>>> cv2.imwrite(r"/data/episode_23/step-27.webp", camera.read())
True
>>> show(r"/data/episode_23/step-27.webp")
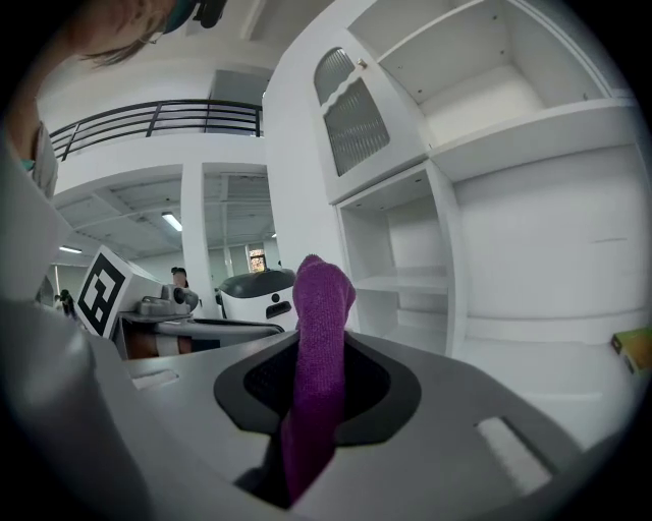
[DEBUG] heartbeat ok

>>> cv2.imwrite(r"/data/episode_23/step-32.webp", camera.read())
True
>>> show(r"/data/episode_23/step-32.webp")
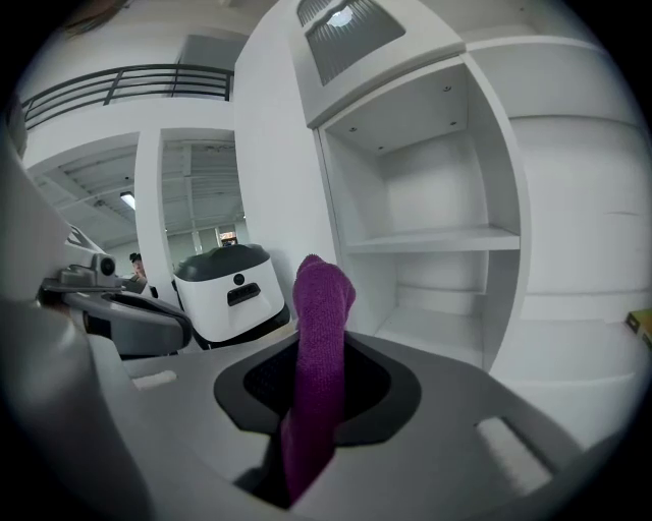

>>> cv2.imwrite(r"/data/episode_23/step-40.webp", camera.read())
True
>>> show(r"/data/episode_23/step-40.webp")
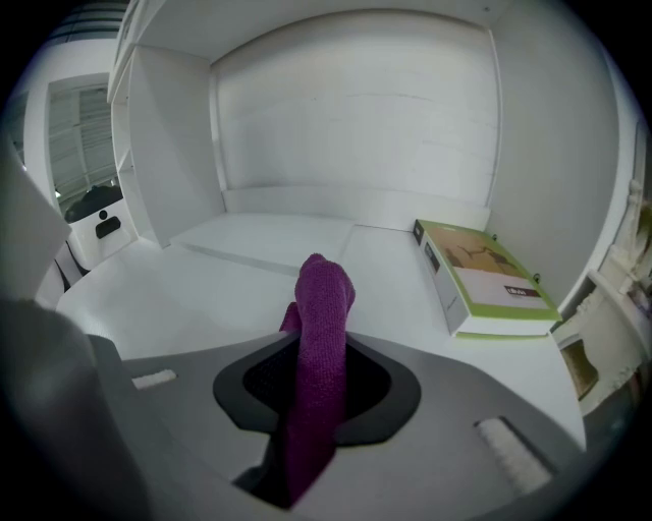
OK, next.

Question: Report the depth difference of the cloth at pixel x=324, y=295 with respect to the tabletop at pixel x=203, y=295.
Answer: -7.0 centimetres

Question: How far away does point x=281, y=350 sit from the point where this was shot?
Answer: 7.4 centimetres

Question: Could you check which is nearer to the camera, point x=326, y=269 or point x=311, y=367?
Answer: point x=311, y=367

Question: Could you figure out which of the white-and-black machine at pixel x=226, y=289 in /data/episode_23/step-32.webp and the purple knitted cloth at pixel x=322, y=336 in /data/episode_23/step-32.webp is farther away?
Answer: the white-and-black machine

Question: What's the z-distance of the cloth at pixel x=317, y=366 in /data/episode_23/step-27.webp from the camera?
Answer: 7.0 centimetres

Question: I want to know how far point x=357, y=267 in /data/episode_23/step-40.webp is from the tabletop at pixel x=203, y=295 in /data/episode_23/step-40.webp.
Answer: 20.0 centimetres

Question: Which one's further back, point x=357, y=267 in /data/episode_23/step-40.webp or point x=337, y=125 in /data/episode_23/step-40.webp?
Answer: point x=337, y=125 in /data/episode_23/step-40.webp

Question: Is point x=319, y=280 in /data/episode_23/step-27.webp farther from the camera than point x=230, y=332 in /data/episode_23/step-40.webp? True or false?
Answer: false

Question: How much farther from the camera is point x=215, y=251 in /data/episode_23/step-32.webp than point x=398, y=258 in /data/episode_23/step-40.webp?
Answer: 39.0 centimetres

